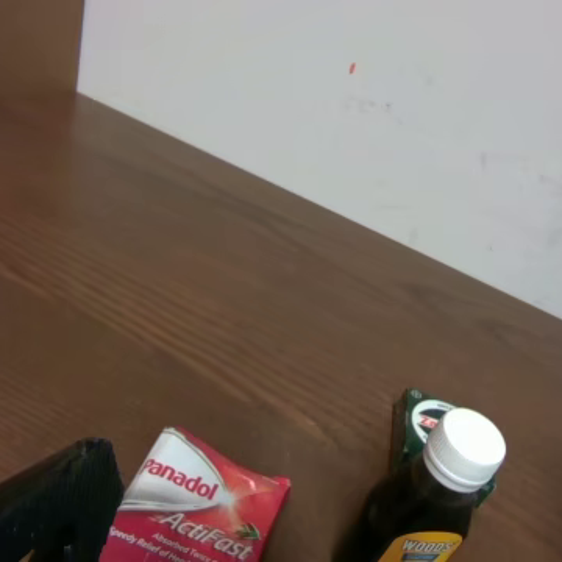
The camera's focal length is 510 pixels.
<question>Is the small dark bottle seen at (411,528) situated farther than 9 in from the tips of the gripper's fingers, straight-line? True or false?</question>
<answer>False</answer>
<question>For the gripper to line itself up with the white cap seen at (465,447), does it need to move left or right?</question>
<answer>right</answer>
